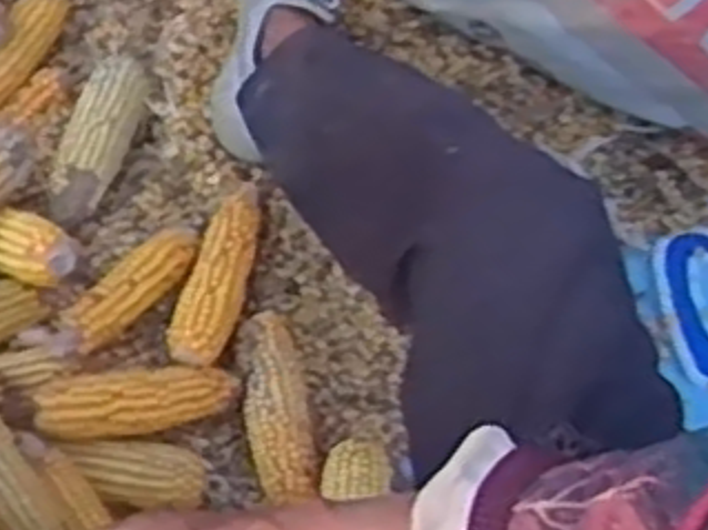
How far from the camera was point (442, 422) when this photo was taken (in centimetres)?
76.9

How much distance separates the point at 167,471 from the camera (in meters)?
0.913

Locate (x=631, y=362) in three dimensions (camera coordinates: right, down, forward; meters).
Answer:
(0.145, 0.052, 0.695)

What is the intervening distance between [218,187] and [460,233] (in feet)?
1.110

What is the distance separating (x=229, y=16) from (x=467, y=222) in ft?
1.316

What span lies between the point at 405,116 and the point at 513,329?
0.556ft

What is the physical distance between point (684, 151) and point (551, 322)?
44.6 cm

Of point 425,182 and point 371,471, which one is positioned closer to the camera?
point 425,182

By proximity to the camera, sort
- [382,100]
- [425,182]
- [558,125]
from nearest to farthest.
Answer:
[425,182] < [382,100] < [558,125]

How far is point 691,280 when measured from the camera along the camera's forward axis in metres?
1.093

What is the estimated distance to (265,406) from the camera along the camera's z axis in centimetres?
95.2

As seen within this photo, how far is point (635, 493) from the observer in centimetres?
50.6

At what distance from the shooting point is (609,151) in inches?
44.03

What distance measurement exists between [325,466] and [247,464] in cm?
5.8

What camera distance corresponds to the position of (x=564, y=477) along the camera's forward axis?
542mm

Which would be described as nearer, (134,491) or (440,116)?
(440,116)

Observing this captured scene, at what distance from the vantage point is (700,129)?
3.585 ft

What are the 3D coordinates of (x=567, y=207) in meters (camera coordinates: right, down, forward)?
(0.116, -0.032, 0.721)

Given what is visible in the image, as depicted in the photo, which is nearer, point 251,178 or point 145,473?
point 145,473

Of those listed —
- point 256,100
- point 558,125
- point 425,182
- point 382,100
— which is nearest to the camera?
point 425,182

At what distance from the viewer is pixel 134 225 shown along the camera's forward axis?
39.86 inches

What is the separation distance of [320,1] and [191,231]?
0.208 metres

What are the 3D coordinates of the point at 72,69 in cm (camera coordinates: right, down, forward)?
(-24.6, -17.1, 110.5)
